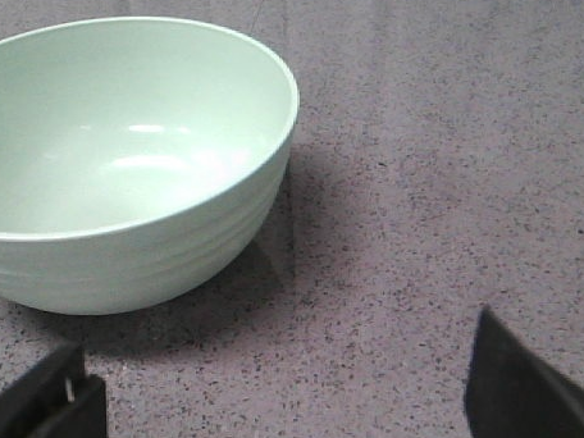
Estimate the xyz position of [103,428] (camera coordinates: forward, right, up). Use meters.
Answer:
(0.115, -0.035, -0.038)

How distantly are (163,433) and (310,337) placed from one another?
8.4 cm

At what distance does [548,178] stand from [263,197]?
217mm

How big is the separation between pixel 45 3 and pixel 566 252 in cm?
55.0

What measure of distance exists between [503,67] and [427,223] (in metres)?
0.215

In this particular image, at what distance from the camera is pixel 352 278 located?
0.344 meters

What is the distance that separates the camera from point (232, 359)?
0.998ft

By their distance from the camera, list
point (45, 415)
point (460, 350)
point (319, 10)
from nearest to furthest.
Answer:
point (45, 415), point (460, 350), point (319, 10)

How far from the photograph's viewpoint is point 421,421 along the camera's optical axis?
0.279m

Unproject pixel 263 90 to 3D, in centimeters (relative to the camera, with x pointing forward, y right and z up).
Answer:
(34.5, -1.6, 7.1)

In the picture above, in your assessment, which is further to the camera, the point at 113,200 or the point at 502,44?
the point at 502,44

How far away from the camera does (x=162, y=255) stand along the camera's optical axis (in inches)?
9.92

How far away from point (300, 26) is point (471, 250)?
1.048 feet

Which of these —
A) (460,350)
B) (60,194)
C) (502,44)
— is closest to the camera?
(460,350)

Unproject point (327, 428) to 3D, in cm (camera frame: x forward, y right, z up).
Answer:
(27.7, 1.5, -9.1)

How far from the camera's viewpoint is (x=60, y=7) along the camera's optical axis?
635 mm

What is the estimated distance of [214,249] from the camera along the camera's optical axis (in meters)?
0.272

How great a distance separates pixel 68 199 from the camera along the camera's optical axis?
1.230 ft

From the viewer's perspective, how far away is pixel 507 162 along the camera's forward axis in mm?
423

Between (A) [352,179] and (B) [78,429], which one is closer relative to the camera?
(B) [78,429]

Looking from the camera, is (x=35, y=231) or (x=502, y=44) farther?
(x=502, y=44)

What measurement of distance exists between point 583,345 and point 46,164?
1.016 feet

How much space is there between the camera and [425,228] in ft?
1.228
